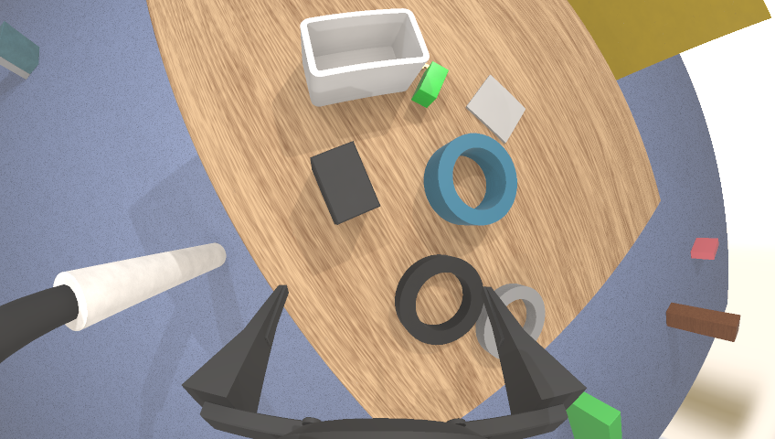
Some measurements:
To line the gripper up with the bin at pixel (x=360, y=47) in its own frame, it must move 0.12 metres up.
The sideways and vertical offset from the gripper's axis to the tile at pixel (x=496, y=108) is 0.16 metres to the right and 0.04 metres up.
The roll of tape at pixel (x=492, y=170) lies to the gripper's right.
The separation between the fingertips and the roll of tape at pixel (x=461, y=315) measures 0.28 metres.
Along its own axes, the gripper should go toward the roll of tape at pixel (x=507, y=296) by 0.17 metres to the right and 0.19 metres down.
